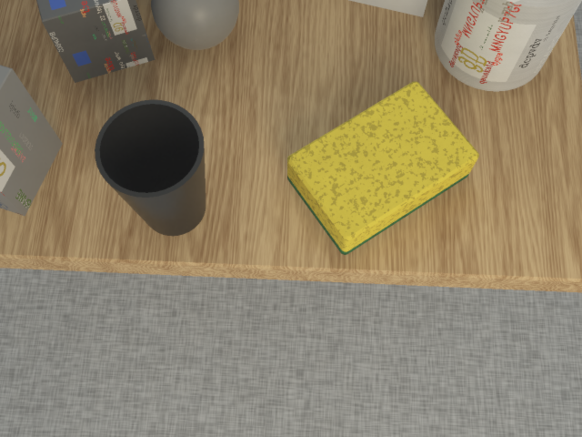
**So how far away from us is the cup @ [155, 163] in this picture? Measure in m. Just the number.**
0.482

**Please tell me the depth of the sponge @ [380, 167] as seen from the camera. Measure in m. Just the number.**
0.475

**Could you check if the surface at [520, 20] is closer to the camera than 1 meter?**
yes

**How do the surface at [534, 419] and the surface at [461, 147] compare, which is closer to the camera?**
surface at [461, 147]

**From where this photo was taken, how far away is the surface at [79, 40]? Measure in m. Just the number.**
0.497

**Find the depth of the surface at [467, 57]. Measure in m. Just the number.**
0.505

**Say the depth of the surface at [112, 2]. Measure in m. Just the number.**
0.474

